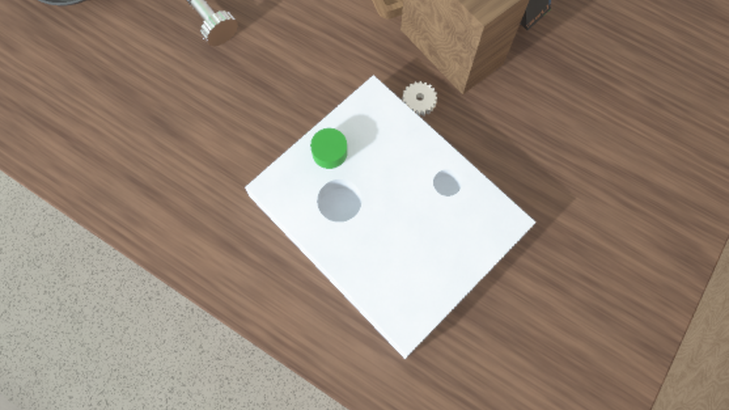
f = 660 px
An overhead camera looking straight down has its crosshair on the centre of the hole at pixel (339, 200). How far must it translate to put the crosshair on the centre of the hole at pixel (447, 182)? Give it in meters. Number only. 0.101
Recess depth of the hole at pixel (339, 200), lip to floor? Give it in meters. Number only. 0.028
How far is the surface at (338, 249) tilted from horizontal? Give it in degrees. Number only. 0
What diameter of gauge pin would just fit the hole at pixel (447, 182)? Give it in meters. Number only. 0.026
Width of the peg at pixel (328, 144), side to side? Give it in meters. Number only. 0.034
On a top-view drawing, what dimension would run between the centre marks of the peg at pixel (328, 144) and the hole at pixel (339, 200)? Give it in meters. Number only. 0.048
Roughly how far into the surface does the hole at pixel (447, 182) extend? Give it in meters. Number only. 0.018
